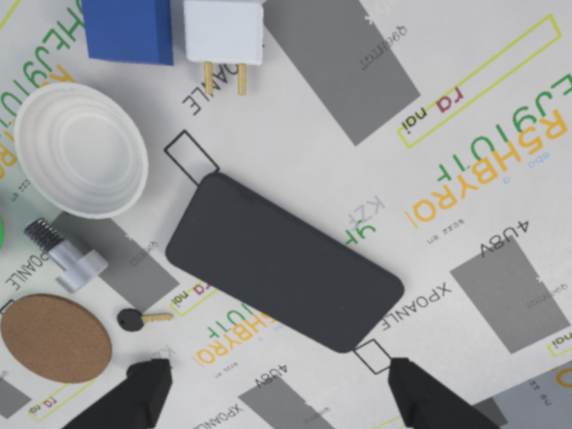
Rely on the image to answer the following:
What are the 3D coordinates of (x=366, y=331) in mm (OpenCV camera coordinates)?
(60, 87, 236)

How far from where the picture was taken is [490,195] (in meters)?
0.20

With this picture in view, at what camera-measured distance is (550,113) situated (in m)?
0.19

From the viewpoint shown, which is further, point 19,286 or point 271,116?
point 19,286

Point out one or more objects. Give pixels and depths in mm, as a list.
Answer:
- block [128,24]: 160 mm
- charger [224,35]: 166 mm
- coaster [56,338]: 258 mm
- bowl [80,150]: 202 mm
- bolt [65,256]: 210 mm
- phone [281,264]: 219 mm

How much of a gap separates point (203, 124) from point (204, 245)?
3.14 inches

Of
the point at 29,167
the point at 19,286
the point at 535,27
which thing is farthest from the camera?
the point at 19,286

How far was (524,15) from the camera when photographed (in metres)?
0.17

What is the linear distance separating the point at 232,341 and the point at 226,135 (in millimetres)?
163

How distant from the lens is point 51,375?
27.3 centimetres

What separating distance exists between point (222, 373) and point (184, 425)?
0.260ft

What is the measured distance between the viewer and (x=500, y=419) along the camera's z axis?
0.42 metres

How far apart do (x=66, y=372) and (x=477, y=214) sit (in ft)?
1.15

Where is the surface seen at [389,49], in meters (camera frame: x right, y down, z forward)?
(0.057, -0.091, 0.178)

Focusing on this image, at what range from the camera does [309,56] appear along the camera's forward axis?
18.1cm

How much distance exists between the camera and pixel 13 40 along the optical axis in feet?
0.60

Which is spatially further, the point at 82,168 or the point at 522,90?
the point at 82,168

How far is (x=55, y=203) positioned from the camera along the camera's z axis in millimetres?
199
